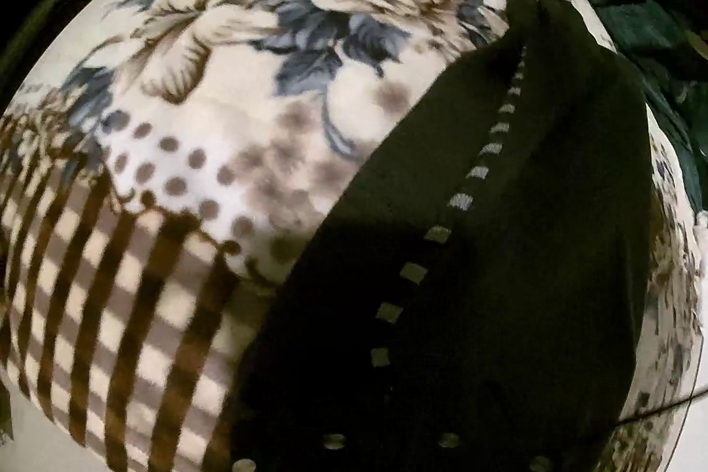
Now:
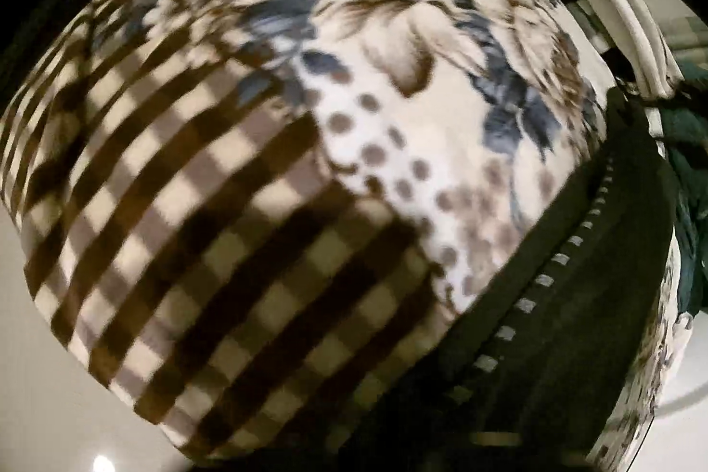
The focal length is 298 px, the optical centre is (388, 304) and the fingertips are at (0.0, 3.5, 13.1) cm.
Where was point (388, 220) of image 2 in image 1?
[162, 222]
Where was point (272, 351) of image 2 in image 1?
[118, 369]
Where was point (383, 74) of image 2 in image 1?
[157, 96]
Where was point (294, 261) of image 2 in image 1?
[111, 290]
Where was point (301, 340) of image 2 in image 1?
[130, 354]
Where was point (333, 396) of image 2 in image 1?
[174, 401]
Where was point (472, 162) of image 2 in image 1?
[260, 119]
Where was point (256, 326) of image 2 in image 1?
[102, 349]
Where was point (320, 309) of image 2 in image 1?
[136, 323]
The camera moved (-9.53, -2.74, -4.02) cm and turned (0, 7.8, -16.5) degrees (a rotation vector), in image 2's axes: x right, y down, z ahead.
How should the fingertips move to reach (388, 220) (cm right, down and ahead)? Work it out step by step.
In image 1: (162, 222)
Lens distortion: too large to triangulate
Estimated depth ≈ 12.9 cm
Right of the camera ≈ 0.0 cm
Down from the camera ≈ -3.8 cm
From the fingertips = (right, down, depth) - fingertips = (0.0, -3.8, 12.9) - (0.0, 3.5, 13.1) = (0.0, -7.3, -0.2) cm
Between the fingers? no
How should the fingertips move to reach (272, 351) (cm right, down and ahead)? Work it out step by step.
In image 1: (118, 369)
Lens distortion: too large to triangulate
Estimated depth ≈ 11.6 cm
Right of the camera ≈ -4.8 cm
Down from the camera ≈ 1.9 cm
From the fingertips = (right, down, depth) - fingertips = (-4.8, 1.9, 11.6) - (0.0, 3.5, 13.1) = (-4.8, -1.6, -1.5) cm
Between the fingers? no
